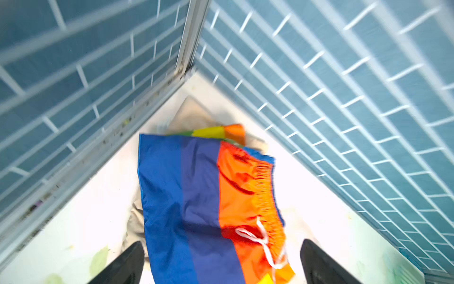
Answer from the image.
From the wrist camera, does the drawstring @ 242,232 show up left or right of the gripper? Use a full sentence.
To reach the drawstring @ 242,232, the hand has to go right.
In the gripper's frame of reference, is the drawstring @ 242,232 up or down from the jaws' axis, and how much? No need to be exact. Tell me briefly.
Move 16 centimetres down.
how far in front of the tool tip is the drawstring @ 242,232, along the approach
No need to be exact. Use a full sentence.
The fingertips would come level with the drawstring @ 242,232 after a forward move of 14 centimetres.
